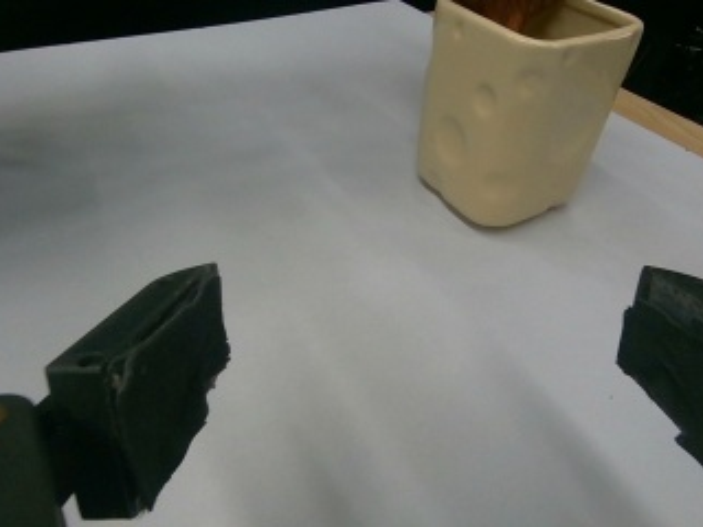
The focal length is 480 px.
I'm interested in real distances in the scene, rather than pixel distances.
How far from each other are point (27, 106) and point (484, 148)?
34.8 centimetres

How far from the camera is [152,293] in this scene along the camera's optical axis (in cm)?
8.1

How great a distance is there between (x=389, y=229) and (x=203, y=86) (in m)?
0.23

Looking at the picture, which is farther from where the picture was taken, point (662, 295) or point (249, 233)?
point (249, 233)

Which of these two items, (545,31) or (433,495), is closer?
(433,495)

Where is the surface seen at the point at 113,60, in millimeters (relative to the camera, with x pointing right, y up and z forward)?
(-215, 184, 441)

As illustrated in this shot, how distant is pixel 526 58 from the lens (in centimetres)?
20.3

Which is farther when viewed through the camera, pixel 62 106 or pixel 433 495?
pixel 62 106

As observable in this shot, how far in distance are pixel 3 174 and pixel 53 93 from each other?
11.5 cm

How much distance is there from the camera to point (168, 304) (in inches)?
3.03

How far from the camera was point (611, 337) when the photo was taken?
0.23 m

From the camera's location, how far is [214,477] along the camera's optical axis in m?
0.18

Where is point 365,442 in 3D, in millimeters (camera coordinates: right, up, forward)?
(6, -70, 188)

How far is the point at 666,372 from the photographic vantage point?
0.08 meters

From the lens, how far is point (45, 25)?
0.50 meters

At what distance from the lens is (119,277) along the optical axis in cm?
24.9

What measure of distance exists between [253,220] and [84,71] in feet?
0.86

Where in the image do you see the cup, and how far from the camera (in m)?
(519, 108), 0.219 m
